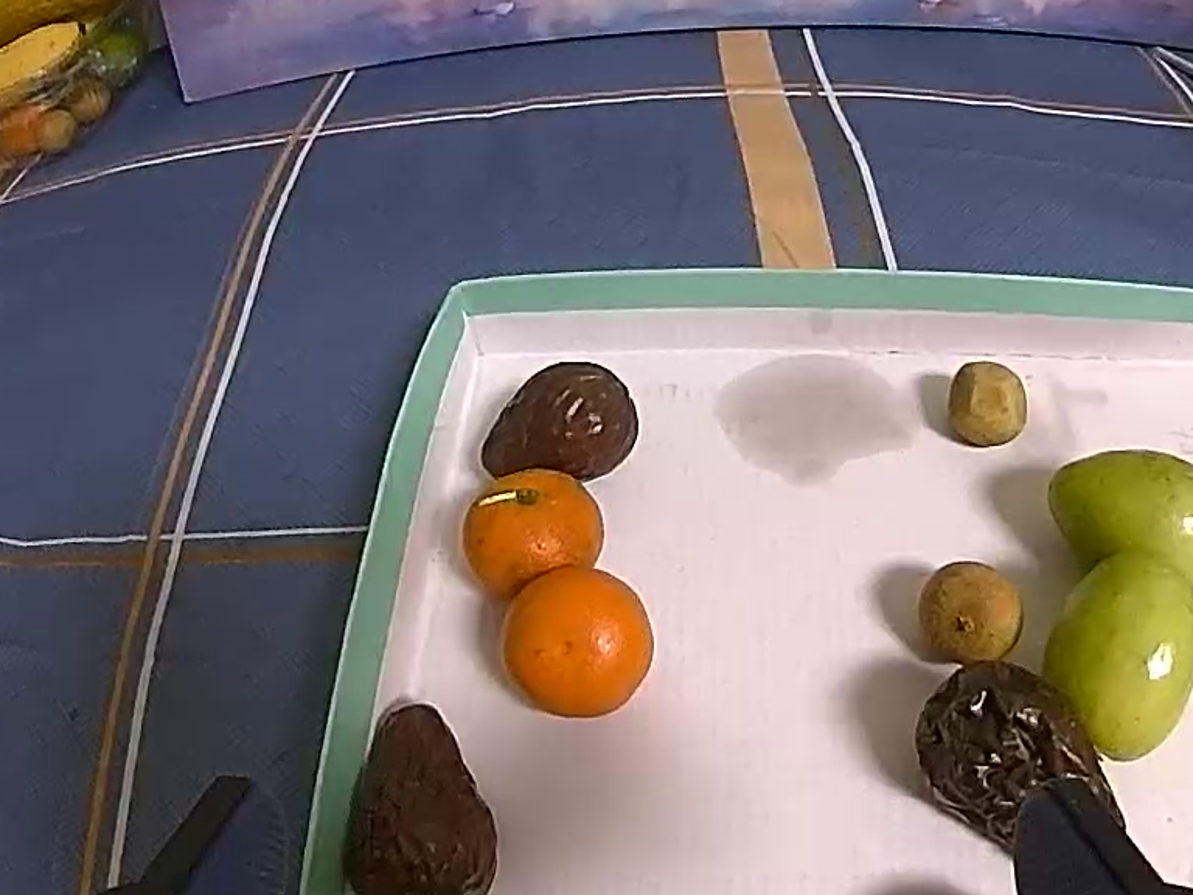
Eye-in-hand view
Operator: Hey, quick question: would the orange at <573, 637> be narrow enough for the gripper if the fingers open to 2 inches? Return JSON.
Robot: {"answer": true}
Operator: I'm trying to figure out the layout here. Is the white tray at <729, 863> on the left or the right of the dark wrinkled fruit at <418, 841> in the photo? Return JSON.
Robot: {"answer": "right"}
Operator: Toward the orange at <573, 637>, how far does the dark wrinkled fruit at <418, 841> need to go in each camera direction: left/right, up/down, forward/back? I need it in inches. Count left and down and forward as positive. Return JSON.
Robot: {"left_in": -1.2, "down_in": -1.6, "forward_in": 1.0}
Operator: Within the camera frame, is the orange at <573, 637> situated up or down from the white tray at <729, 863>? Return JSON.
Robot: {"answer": "up"}
